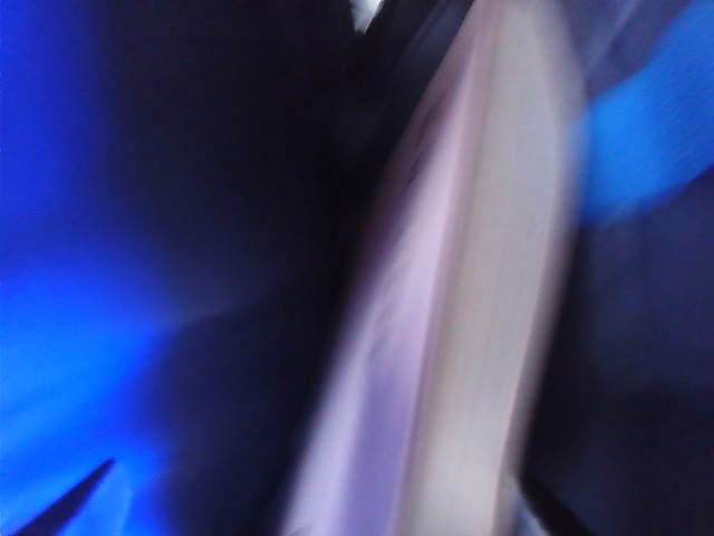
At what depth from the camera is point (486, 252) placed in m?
0.089

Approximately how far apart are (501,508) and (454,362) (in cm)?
2.7

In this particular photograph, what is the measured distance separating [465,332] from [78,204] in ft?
0.309

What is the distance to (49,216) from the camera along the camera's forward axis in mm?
115

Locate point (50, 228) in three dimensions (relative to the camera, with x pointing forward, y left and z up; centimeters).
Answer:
(11.6, 7.1, 0.9)

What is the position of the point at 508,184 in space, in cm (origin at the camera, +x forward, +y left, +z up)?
(9.1, -2.6, 1.5)

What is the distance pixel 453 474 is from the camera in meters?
0.086

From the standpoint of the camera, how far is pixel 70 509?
0.257 feet

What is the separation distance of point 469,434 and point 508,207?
1.58 inches

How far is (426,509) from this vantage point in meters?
0.084

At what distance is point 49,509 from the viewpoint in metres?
0.079

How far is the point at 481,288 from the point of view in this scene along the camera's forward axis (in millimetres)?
88

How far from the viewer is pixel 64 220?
0.386ft

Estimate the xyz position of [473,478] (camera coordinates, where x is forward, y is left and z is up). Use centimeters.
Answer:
(8.6, -1.9, -3.6)

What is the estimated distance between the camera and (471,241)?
0.290 feet
